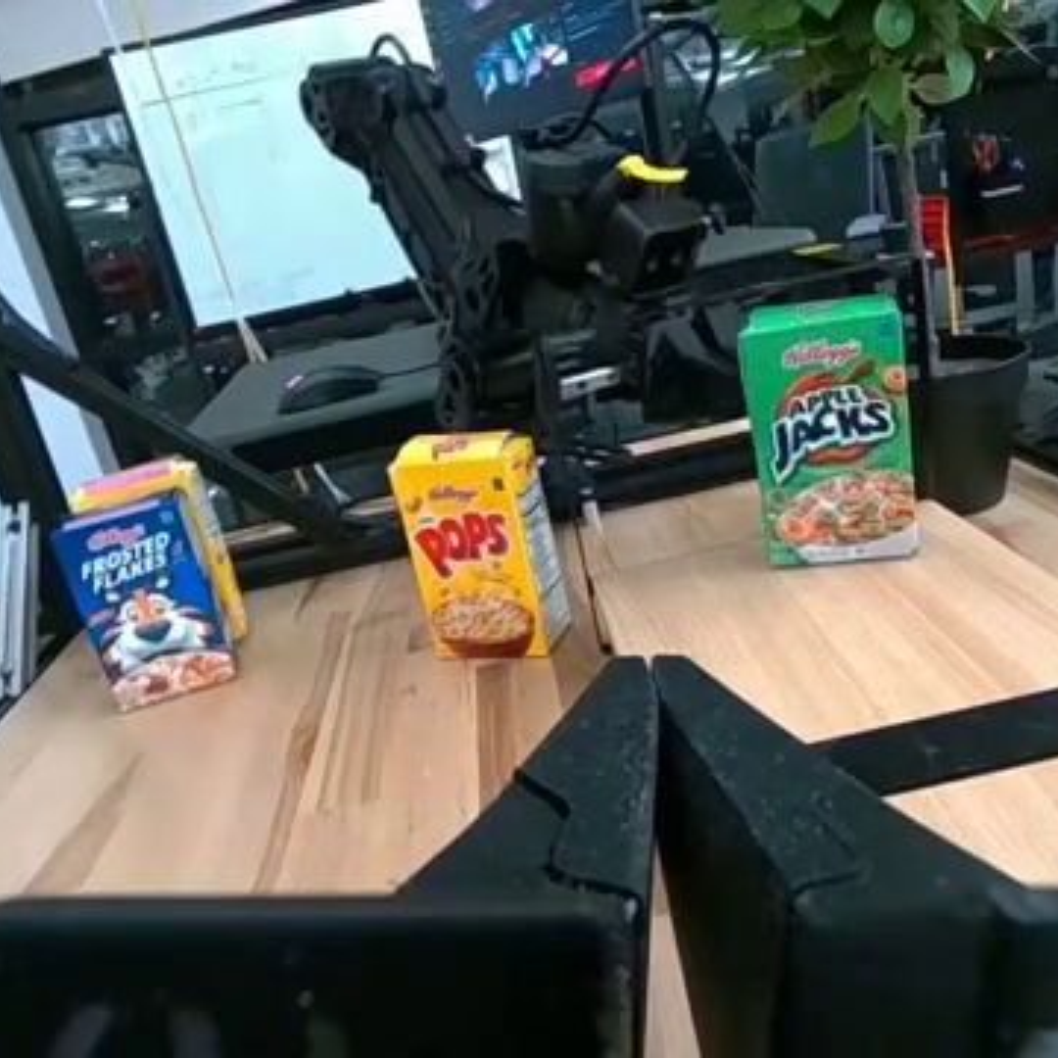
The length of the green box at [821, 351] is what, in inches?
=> Roughly 5.0 inches at its longest.
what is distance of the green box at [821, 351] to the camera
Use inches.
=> Approximately 17.6 inches.
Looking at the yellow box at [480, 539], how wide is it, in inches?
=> 3.2 inches, roughly.
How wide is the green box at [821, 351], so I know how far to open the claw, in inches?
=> Around 2.9 inches across.
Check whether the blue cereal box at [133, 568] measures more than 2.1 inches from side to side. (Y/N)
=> Y
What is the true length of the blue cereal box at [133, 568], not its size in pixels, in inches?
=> I'd say 4.7 inches.
